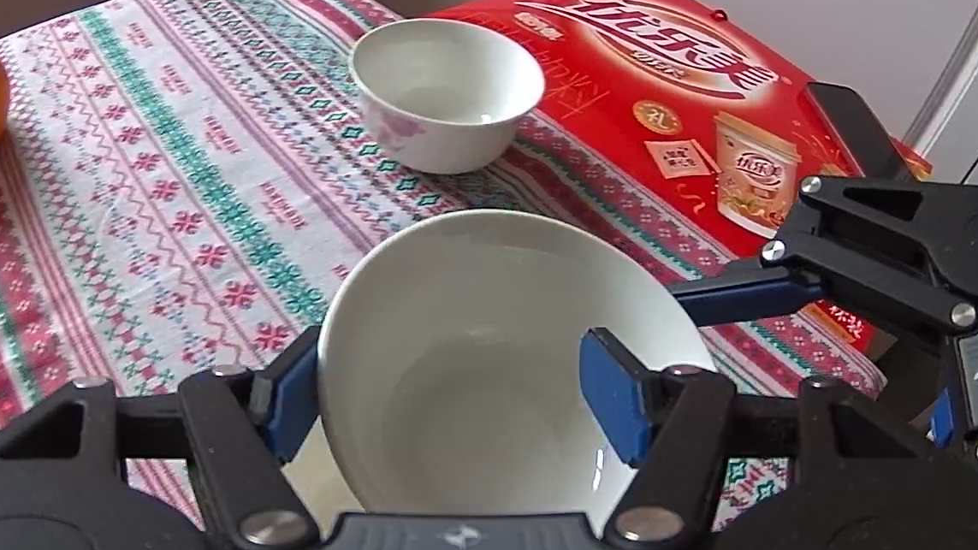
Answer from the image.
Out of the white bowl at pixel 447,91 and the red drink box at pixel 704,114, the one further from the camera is the red drink box.
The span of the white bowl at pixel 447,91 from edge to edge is 10.1 centimetres.
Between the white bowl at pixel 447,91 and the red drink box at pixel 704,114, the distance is 22.7 centimetres.
